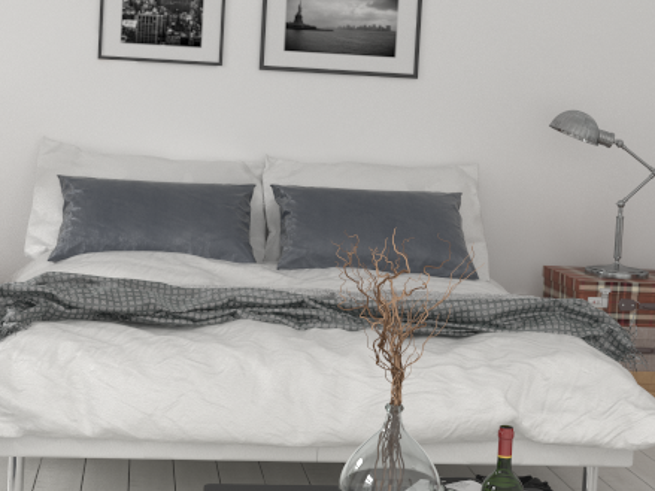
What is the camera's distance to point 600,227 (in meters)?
6.18

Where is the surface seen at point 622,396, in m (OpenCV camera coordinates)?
(0.84, 0.43, 3.80)

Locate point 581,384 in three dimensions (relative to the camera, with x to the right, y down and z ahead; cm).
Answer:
(73, 40, 384)

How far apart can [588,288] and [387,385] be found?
198 cm

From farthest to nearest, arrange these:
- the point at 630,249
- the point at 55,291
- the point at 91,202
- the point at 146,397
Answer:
the point at 630,249 > the point at 91,202 > the point at 55,291 > the point at 146,397

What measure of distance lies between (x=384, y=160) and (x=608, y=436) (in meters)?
2.52

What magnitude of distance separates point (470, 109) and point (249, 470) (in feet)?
7.61

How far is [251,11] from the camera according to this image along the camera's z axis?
19.2 feet

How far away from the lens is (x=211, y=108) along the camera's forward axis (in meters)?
5.87

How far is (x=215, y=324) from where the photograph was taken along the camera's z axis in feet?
13.4

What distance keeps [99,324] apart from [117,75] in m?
2.12

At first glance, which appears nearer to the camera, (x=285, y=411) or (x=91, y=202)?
(x=285, y=411)

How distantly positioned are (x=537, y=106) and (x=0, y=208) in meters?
2.46

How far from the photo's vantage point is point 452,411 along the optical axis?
3692 mm

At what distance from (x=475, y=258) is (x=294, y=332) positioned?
1813mm

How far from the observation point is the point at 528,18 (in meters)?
6.02

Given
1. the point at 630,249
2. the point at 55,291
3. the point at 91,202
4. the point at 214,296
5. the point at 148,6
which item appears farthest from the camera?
the point at 630,249

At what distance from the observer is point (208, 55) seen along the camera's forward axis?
583 cm

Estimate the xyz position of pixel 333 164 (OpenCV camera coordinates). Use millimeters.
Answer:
(26, -351, 5731)

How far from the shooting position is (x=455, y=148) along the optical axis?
6041 millimetres

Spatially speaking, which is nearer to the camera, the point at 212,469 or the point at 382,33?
the point at 212,469

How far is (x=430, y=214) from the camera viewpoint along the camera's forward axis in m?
5.48

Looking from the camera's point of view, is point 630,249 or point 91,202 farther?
point 630,249
